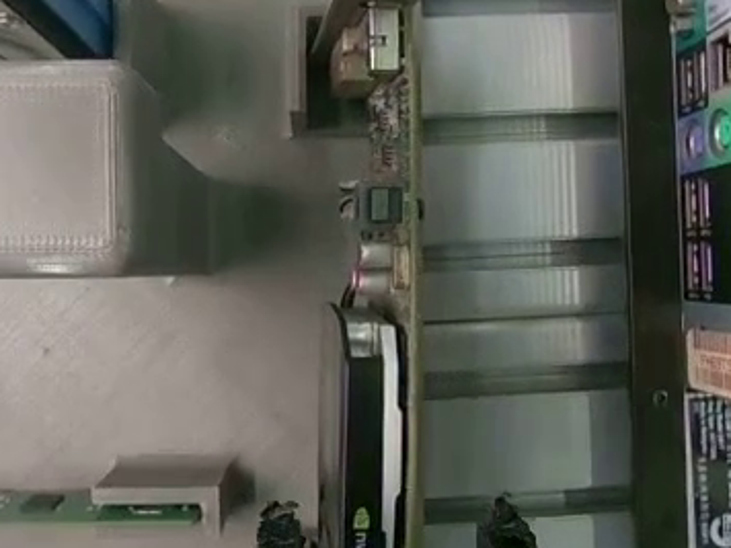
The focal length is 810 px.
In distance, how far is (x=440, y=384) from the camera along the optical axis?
10.05 inches

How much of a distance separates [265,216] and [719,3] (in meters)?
0.137

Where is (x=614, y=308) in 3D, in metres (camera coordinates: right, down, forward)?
(0.079, 0.011, 0.257)

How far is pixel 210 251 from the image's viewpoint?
0.243 m

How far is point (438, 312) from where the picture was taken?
0.255 meters

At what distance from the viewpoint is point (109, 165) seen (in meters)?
0.105

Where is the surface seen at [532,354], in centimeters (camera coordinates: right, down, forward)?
(5.3, 2.5, 25.6)

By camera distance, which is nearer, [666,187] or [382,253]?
[382,253]

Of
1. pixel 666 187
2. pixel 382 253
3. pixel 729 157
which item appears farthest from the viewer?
pixel 666 187

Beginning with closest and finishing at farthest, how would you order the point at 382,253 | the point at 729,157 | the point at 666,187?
the point at 382,253 < the point at 729,157 < the point at 666,187

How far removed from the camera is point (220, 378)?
0.807 ft

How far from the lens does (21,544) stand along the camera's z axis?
24.2cm

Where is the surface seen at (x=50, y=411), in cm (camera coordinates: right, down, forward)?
(-9.6, 4.2, 24.3)

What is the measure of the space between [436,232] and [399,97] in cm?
8.4

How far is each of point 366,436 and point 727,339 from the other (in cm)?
10.5

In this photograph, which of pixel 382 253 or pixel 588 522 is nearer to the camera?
pixel 382 253

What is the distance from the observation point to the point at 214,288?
24.6 centimetres

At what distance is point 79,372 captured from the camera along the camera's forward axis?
24.4cm

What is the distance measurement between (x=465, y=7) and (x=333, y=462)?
0.151 metres

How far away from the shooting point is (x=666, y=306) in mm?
239

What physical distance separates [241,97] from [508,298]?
103mm
